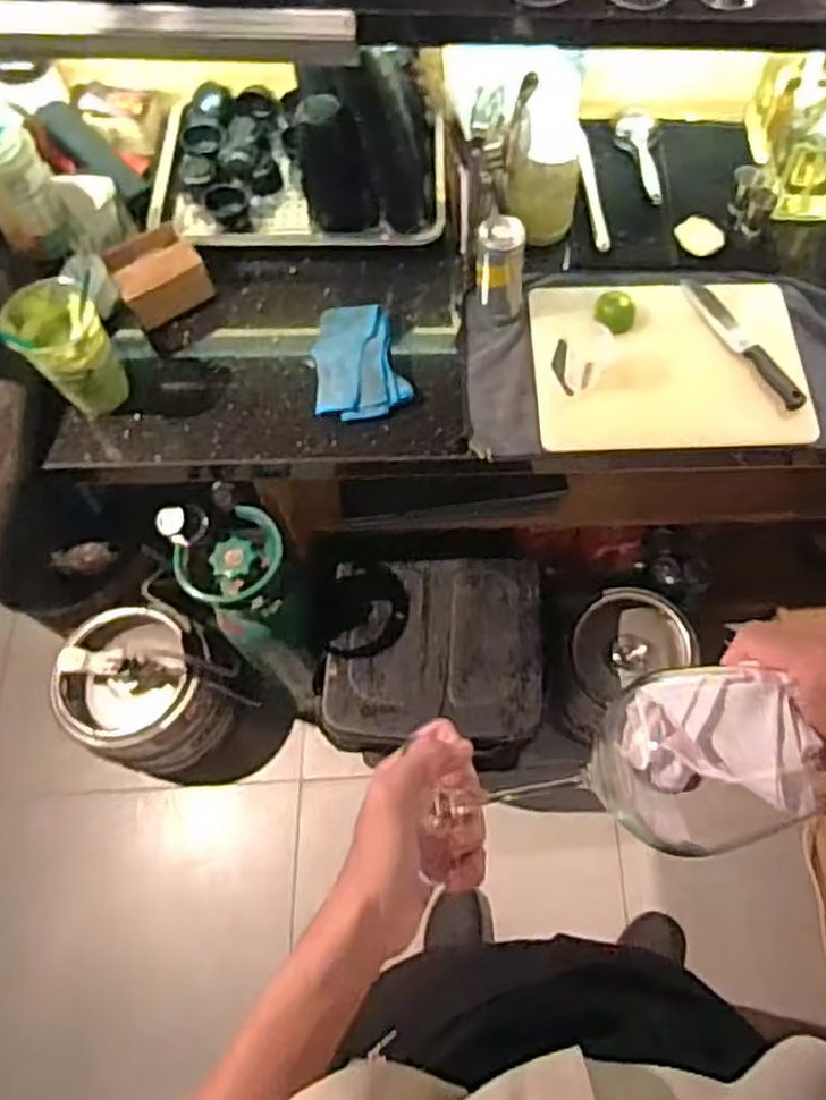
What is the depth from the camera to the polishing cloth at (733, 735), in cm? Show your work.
Edge pixels: (624, 713), (821, 754)
Physical span across the line of sight ≈ 10.8 cm
Span in the image = sqrt((821 - 624)^2 + (754 - 713)^2) = 201 px
Focal length ≈ 810 px
Depth = focal length * physical span / span in the image = 810 * 10.8 / 201 = 43.5 cm
